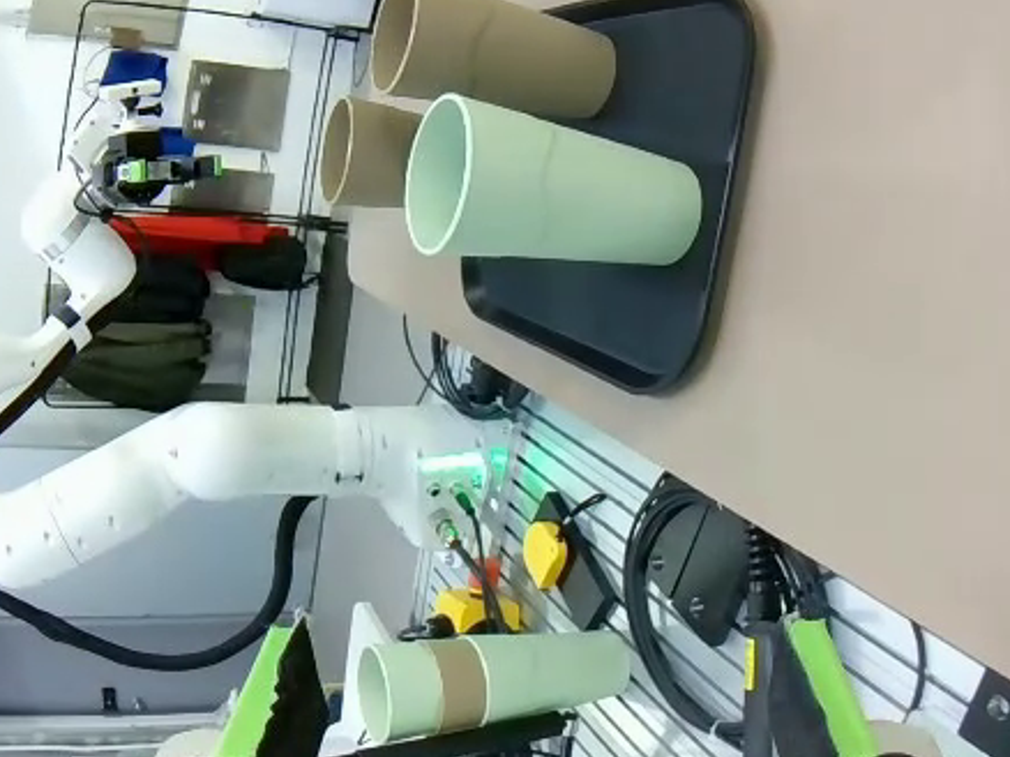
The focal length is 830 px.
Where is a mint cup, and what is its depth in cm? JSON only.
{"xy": [554, 181], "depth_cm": 42.2}
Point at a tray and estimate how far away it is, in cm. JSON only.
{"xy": [713, 79], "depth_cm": 46.8}
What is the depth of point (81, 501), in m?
0.810
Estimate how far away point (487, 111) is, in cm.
40.8
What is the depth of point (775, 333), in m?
0.431
